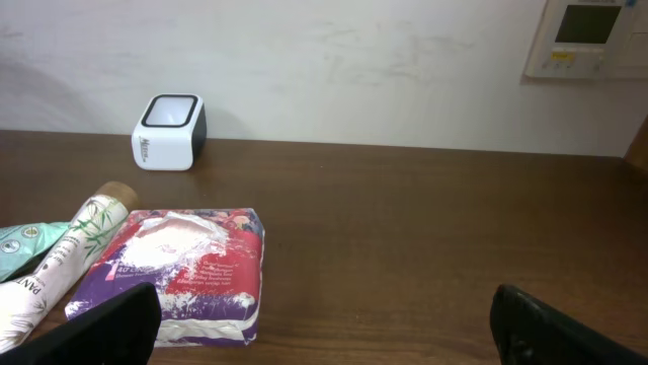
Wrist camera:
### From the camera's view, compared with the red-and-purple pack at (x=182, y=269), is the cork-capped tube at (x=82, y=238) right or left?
left

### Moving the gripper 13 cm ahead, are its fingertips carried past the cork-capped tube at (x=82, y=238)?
no

